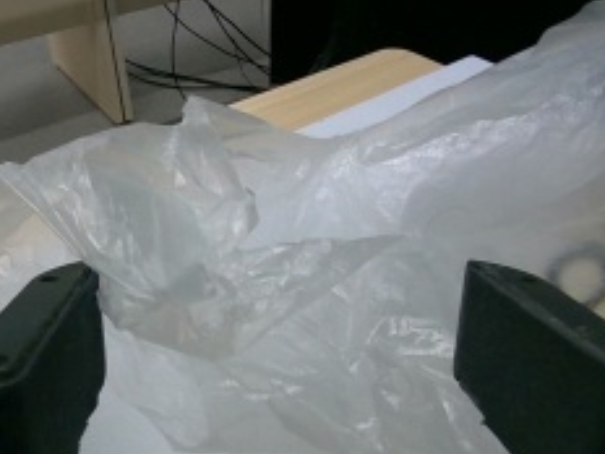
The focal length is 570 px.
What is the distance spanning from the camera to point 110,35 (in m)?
1.582

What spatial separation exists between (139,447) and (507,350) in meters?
0.209

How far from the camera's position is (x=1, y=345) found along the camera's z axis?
0.068 m

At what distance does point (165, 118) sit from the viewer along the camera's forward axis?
177.9 centimetres

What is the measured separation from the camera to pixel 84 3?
4.921 feet

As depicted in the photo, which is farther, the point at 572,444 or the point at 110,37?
the point at 110,37

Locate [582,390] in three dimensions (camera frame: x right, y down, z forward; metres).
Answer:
(0.036, 0.021, 0.077)

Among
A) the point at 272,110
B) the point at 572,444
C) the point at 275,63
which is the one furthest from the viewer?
the point at 275,63

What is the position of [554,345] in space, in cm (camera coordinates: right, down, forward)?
(3.4, 1.7, 8.2)

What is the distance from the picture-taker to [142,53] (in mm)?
2055

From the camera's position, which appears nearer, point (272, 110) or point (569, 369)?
point (569, 369)

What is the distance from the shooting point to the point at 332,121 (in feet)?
1.589

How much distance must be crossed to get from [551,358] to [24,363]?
71 mm

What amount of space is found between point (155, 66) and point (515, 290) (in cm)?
212.3

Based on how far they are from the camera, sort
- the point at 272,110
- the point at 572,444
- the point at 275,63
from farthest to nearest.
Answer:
the point at 275,63 → the point at 272,110 → the point at 572,444

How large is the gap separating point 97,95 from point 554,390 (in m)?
1.944

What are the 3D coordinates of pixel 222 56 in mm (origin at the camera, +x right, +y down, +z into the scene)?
(-289, -607, 2031)

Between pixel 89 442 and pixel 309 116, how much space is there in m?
0.371

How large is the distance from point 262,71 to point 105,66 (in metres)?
0.554

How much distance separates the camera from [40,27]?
1455 mm

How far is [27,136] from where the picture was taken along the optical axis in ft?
5.589

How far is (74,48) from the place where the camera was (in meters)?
1.827

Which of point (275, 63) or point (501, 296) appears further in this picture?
point (275, 63)
